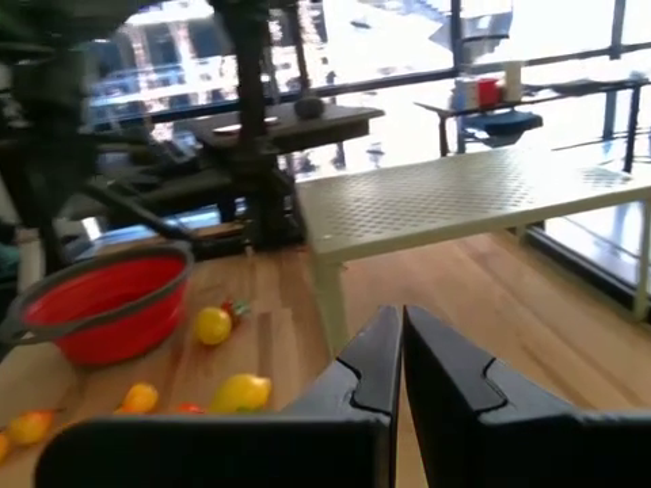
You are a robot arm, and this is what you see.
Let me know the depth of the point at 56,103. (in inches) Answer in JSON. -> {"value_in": 17.4}
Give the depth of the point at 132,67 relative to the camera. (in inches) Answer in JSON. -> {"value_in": 136.5}
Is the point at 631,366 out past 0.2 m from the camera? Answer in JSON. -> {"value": true}
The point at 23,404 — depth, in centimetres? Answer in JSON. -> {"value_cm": 48.5}
